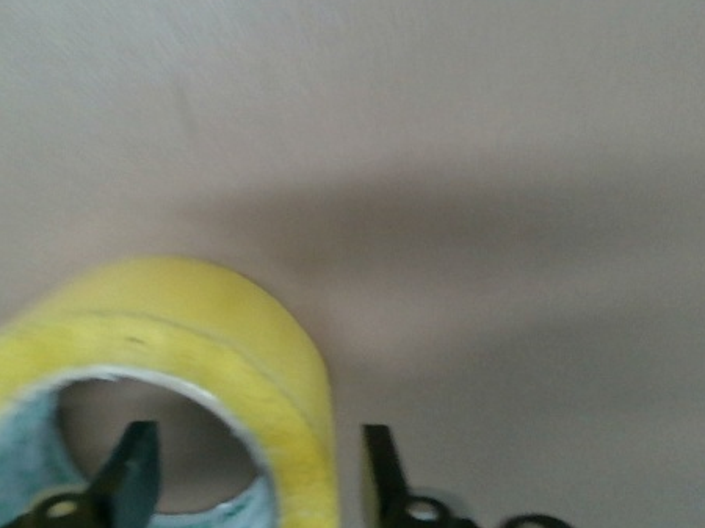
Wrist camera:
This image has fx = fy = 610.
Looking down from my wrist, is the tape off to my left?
yes

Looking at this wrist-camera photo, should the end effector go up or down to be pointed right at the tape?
Up, in the image.

